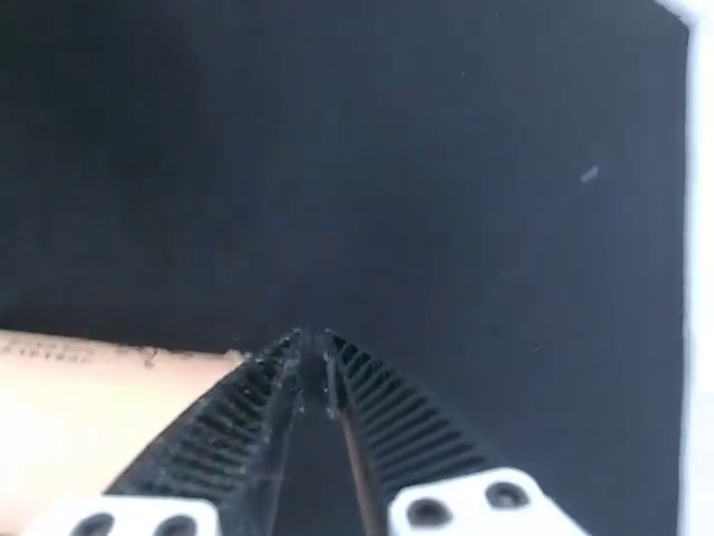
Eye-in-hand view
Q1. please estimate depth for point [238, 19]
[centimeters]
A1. 22.6 centimeters

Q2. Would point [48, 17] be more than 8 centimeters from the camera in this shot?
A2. yep

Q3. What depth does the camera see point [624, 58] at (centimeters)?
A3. 37.3 centimeters

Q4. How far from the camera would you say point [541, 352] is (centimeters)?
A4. 32.1 centimeters

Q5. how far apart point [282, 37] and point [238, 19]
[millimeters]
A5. 21 millimeters

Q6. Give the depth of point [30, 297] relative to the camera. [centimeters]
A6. 18.3 centimeters

